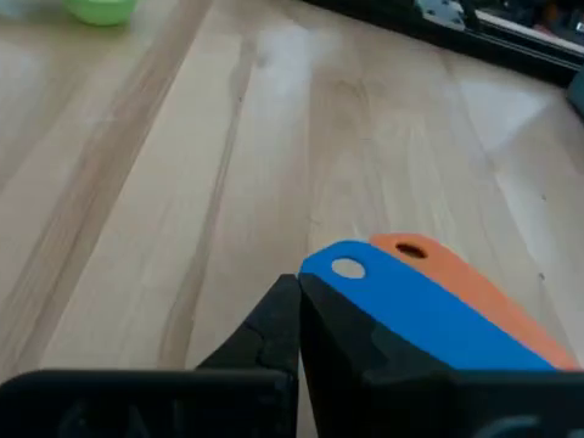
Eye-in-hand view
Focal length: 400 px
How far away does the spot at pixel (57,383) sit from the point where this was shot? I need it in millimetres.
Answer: 33
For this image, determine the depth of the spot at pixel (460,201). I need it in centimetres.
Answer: 26.1
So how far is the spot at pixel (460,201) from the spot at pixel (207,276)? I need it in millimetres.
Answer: 175
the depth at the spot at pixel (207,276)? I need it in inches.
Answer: 6.5
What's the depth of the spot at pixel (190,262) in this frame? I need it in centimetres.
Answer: 16.7
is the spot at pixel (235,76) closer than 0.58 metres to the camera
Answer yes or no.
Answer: yes
